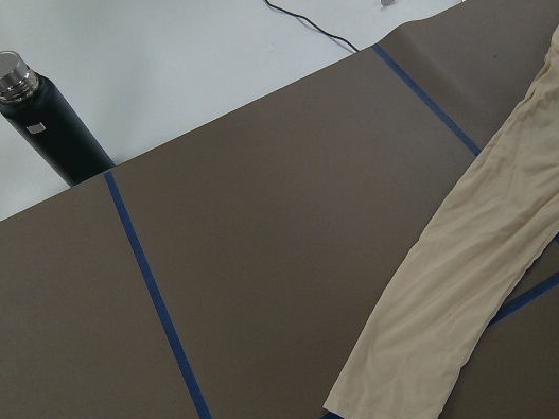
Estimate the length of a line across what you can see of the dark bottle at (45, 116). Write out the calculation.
Real size ≈ 6.6 cm
Edges: (24, 136), (63, 99)
Apparent size = √((63 − 24)² + (136 − 99)²) = 54 px
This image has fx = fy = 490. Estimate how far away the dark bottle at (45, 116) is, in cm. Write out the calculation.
Depth = focal length × real size ÷ apparent size = 490 × 6.6 ÷ 54 = 59.9 cm
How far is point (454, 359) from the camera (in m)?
0.468
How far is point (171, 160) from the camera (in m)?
0.628
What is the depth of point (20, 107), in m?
0.584
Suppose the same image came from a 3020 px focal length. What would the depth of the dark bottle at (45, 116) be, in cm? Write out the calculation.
Depth = focal length × real size ÷ apparent size = 3020 × 6.6 ÷ 54 = 369.1 cm
